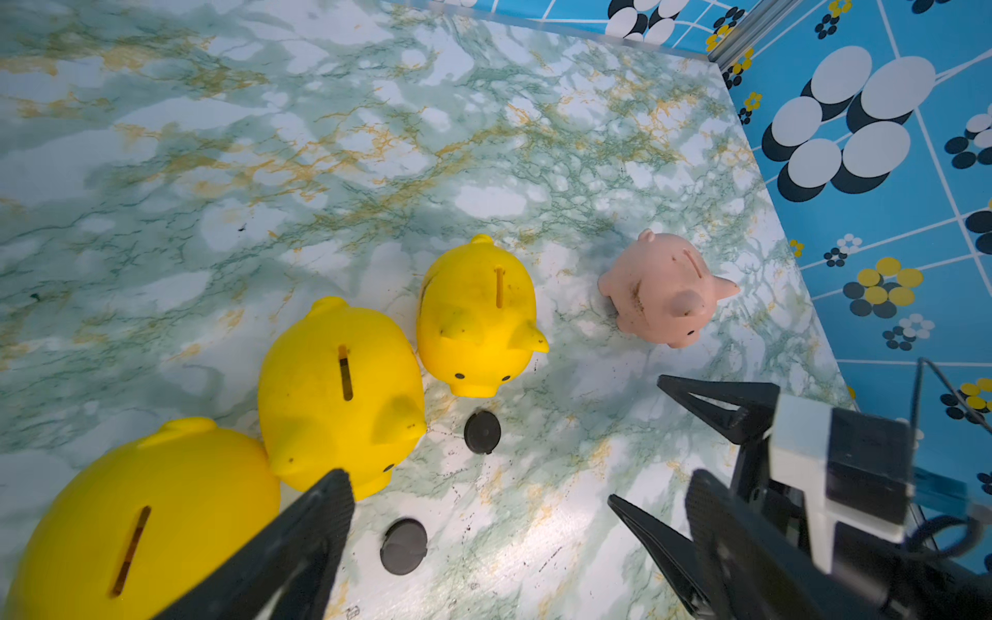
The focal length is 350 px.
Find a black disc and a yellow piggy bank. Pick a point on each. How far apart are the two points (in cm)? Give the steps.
Black disc: pixel (483, 431), depth ≈ 32.4 cm
Yellow piggy bank: pixel (480, 339), depth ≈ 24.2 cm
Offset across the image ≈ 9.1 cm
Depth offset = 32.4 − 24.2 = 8.2 cm
Straight-line distance = √(offset across the image² + depth offset²) = √(9.1² + 8.2²) = 12.2 cm
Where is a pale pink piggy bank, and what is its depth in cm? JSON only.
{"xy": [663, 289], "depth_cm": 34.5}
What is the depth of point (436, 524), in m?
0.293
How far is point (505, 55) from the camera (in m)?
0.460
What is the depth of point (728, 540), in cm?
7.6
